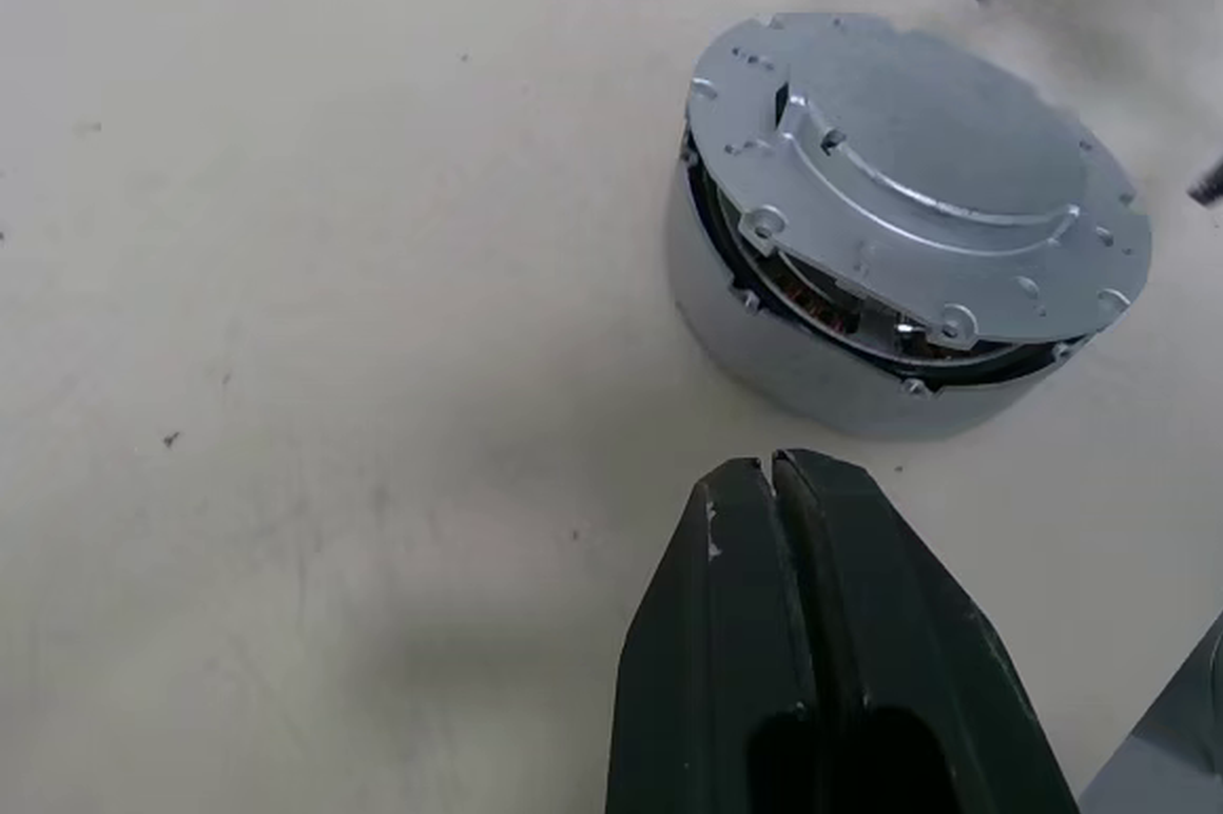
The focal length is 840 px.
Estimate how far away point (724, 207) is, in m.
0.139
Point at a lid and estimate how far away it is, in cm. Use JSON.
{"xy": [926, 163], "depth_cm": 13.7}
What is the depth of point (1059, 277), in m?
0.140
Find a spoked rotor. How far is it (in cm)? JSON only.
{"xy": [812, 300], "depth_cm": 14.1}
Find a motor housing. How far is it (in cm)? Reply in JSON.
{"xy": [842, 353], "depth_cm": 14.3}
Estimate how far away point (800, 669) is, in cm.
6.2
